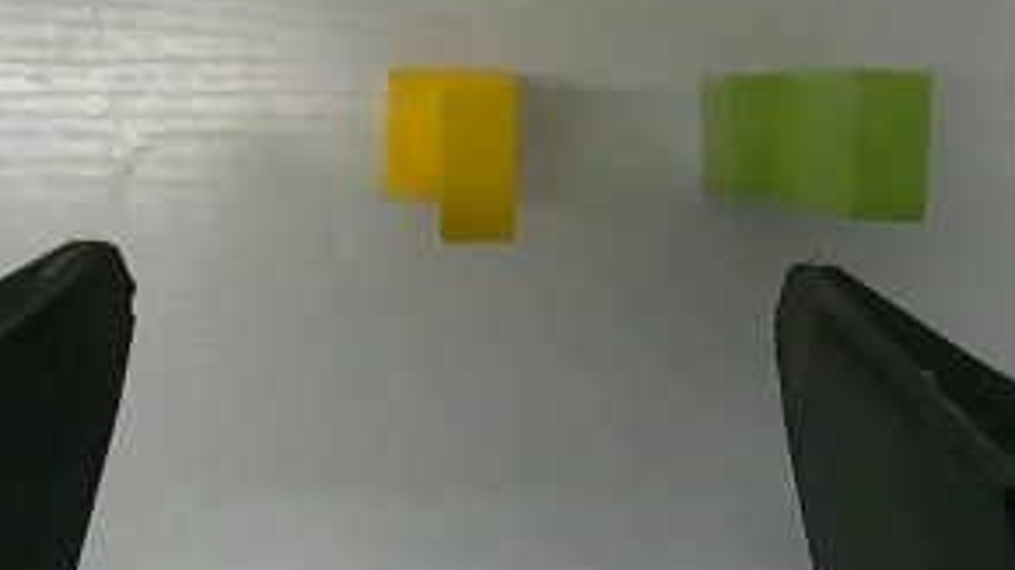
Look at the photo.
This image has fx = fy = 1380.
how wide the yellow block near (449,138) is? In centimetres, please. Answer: 2.5
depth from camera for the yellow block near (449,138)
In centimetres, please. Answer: 26.8
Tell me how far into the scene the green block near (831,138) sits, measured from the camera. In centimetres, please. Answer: 23.6
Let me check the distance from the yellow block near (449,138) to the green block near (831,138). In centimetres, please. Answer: 7.4
